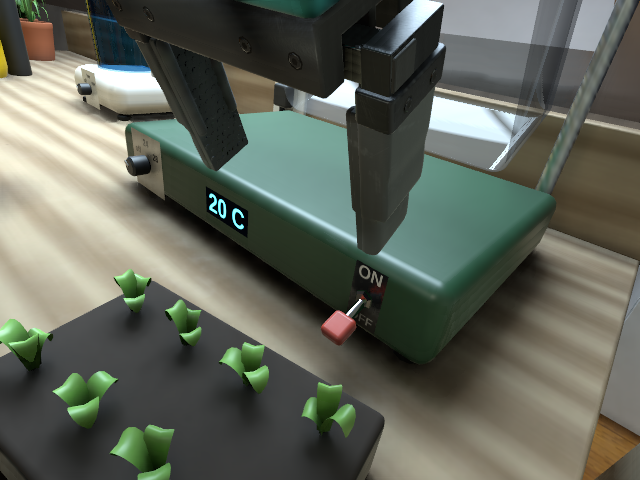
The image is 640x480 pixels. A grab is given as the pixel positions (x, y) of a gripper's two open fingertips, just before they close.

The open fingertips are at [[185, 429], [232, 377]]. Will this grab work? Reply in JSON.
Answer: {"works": false, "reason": "misses"}

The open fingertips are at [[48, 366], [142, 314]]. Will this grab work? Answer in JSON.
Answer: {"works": false, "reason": "misses"}

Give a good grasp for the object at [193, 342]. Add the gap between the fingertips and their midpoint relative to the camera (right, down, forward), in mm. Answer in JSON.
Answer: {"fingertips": [[154, 355], [216, 317]], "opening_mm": 35, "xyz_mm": [-66, 47, 186]}

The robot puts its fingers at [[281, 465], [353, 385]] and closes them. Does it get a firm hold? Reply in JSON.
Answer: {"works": true}

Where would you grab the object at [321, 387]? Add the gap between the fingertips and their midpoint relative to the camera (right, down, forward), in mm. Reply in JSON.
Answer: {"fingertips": [[302, 459], [348, 396]], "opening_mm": 35, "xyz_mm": [3, 76, 153]}

